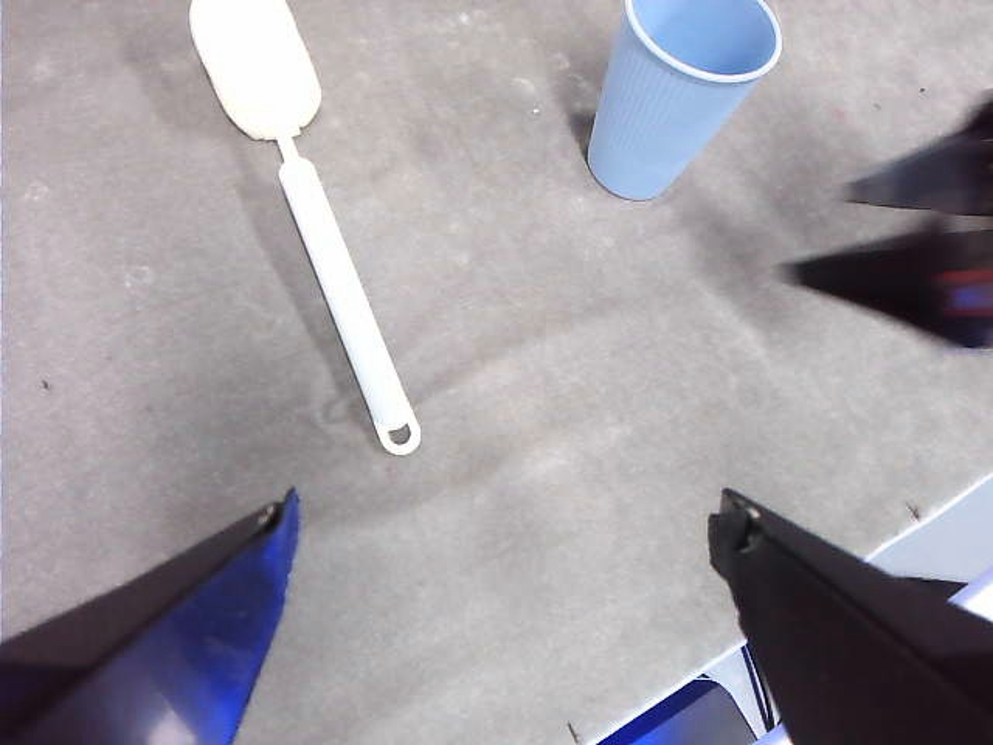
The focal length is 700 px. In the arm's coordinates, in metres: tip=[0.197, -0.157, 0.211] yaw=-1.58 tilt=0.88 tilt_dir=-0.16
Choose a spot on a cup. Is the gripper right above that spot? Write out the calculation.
Cup: pixel (683, 97)
Where the gripper would land: (424, 674)
Offset right in the image ≈ 0.103 m
Offset up in the image ≈ 0.249 m
Image right, in the arm's axes = (cos(yaw), sin(yaw)) = (cos(-1.58), sin(-1.58)) = (-0.009, -1.000)
Image up, in the arm's axes = (-sin(yaw), cos(yaw)) = (1.000, -0.009)
Move = offset right × image right + offset up × image up = 0.103 × (-0.009, -1.000) + 0.249 × (1.000, -0.009) = (0.248, -0.105) m
Goal = tip + move = (0.197, -0.157) + (0.248, -0.105) = (0.445, -0.262) m
Length of the move = √(0.248² + (-0.105)²) = 0.269 m
Lined up (within 0.02 m)? 0.269 ≥ 0.02, so no
